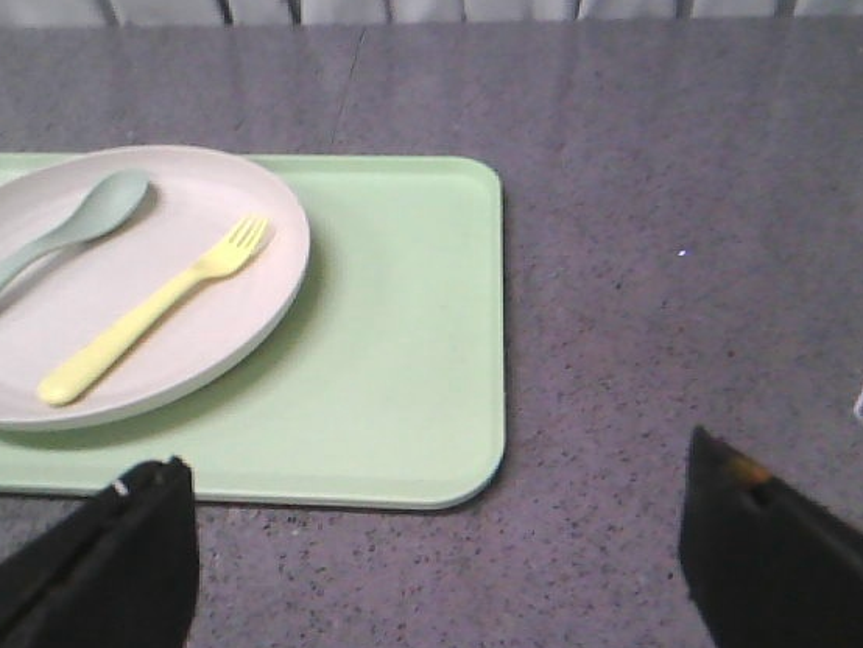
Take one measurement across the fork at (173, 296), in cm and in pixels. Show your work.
Physical size ≈ 16.6 cm
Edge pixels: (44, 401), (267, 222)
Apparent size = √((267 − 44)² + (401 − 222)²) = 286 px
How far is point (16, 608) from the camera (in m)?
0.075
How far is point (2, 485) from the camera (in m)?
0.340
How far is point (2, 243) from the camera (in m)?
0.476
